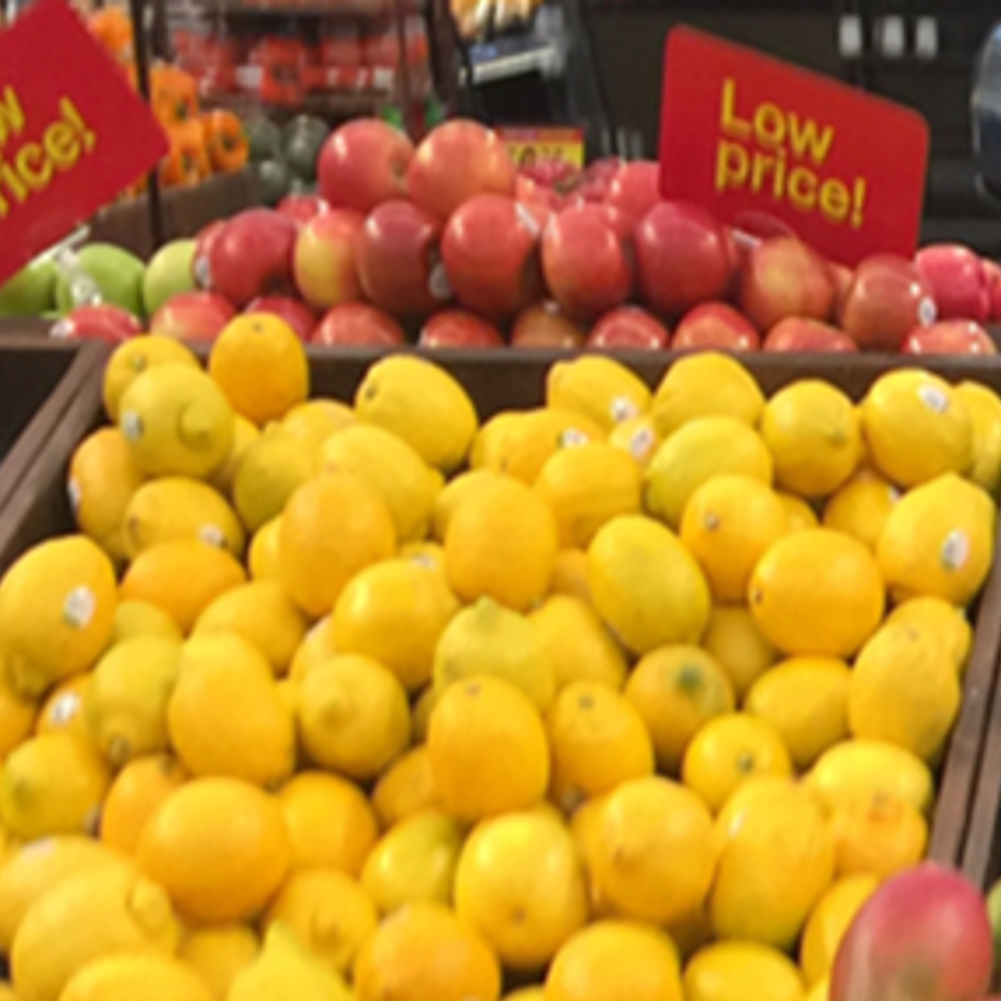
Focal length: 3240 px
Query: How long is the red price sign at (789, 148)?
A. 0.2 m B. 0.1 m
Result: A
